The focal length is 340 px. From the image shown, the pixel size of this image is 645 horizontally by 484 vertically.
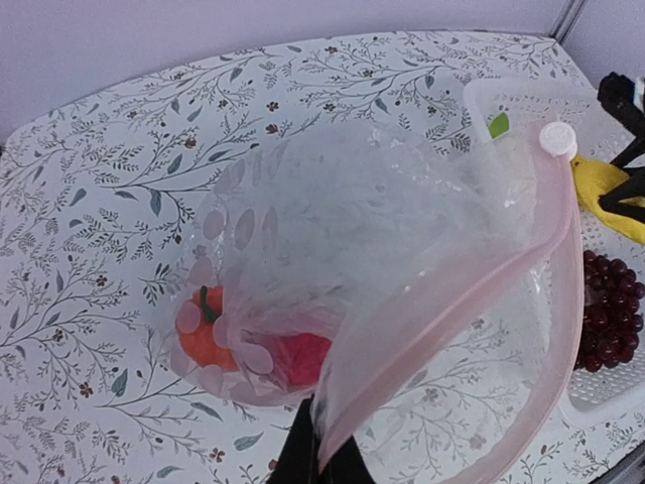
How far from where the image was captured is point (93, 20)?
34.5cm

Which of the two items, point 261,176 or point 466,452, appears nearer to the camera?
point 466,452

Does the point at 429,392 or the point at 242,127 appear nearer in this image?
the point at 429,392

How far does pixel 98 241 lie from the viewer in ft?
1.17

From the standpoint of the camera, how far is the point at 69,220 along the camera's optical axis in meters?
0.37

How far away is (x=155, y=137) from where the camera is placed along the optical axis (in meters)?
0.41

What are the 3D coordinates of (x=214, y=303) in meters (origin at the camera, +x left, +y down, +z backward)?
(0.094, 0.058, -0.293)

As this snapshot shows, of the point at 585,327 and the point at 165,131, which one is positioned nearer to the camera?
the point at 585,327

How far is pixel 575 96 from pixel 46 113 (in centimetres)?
81.0

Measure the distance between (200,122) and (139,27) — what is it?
0.19m

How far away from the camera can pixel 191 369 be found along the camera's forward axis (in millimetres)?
289

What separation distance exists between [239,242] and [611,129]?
1.619 feet

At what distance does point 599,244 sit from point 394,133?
311 millimetres

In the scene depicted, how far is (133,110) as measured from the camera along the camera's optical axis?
0.43 m

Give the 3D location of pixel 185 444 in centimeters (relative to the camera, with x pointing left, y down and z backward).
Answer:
(13.0, 20.1, -27.7)

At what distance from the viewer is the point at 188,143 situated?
0.41m

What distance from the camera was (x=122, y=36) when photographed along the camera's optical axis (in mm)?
390
